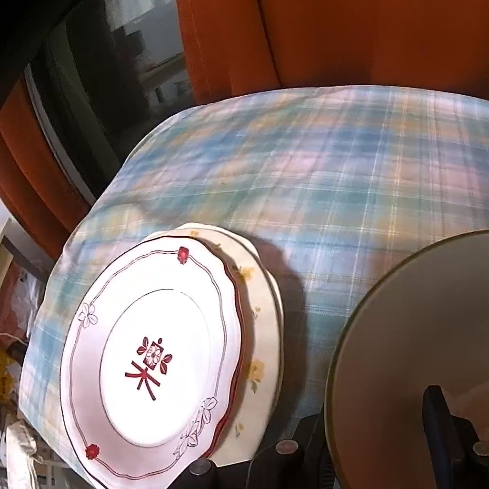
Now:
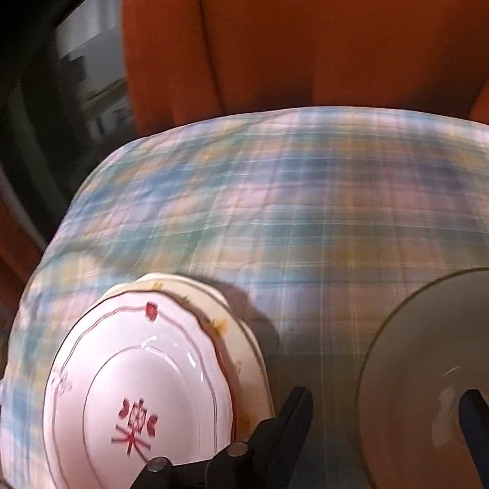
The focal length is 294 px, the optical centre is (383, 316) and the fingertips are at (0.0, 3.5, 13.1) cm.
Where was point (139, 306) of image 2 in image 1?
[172, 250]
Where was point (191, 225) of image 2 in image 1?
[237, 185]
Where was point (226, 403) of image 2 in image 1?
[235, 344]
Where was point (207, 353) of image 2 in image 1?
[228, 297]
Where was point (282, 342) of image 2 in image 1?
[309, 300]
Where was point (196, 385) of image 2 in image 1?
[213, 328]
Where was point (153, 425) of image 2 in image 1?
[166, 364]
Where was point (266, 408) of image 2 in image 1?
[275, 358]
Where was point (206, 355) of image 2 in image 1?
[226, 299]
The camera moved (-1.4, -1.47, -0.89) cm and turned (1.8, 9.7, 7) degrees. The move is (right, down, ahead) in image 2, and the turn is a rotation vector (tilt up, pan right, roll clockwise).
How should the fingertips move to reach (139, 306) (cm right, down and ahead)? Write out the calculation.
Same point in image 1: (172, 250)
Lens distortion: too large to triangulate
Estimated depth ≈ 14.2 cm
Right of the camera ≈ -15.9 cm
Down from the camera ≈ -0.6 cm
Offset = (right, down, depth) − fingertips = (-15.9, -0.6, 14.2) − (0.0, 3.5, 13.1) = (-15.9, -4.1, 1.1) cm
Is that point where the fingertips would close? no
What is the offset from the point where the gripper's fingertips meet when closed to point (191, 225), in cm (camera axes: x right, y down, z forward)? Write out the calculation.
Same point in image 1: (237, 185)
Lens distortion: too large to triangulate
Estimated depth ≈ 23.4 cm
Right of the camera ≈ -19.0 cm
Down from the camera ≈ -9.0 cm
Offset = (right, down, depth) − fingertips = (-19.0, -9.0, 23.4) − (0.0, 3.5, 13.1) = (-19.0, -12.5, 10.3) cm
Is that point where the fingertips would close? no
